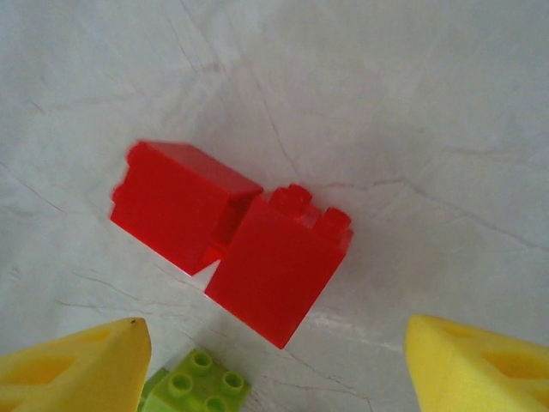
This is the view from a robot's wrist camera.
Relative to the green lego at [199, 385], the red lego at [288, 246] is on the right in the image.
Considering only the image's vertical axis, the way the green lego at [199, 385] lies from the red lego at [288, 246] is down.
